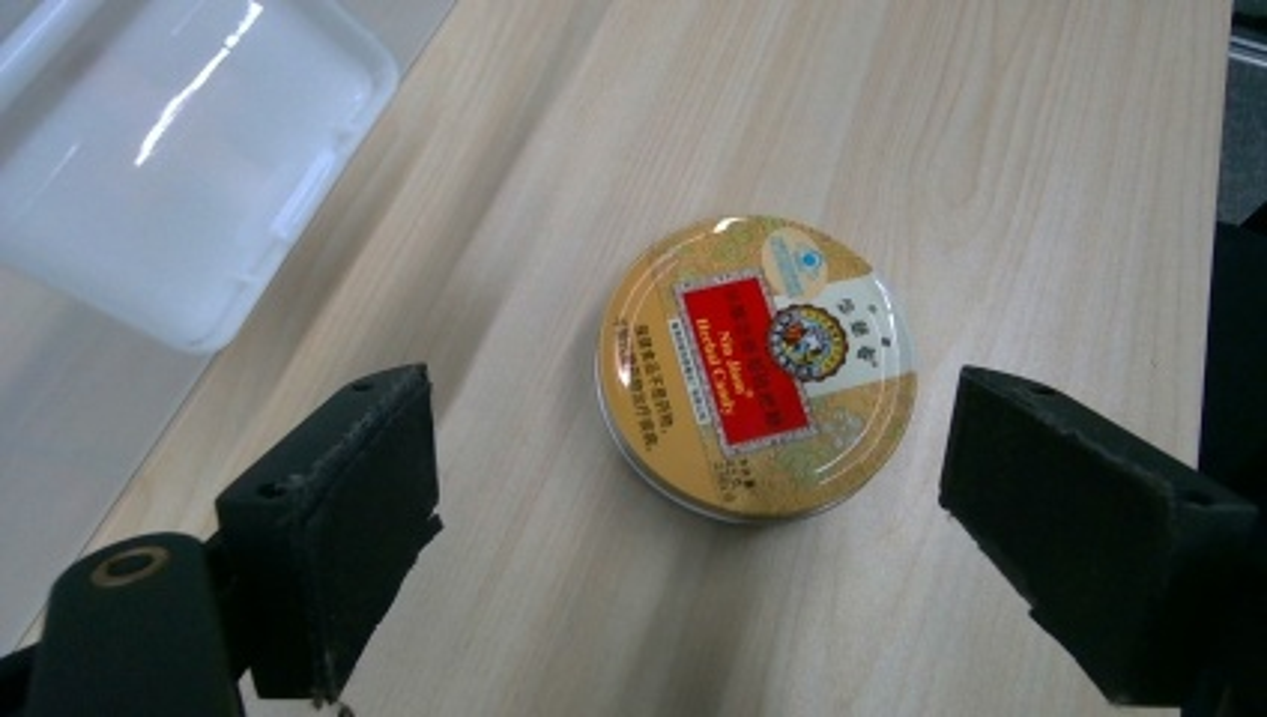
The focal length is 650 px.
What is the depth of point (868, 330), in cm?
14.4
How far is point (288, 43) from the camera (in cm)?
12.3
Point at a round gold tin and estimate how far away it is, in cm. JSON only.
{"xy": [757, 365], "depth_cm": 14.1}
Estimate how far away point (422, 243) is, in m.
0.178
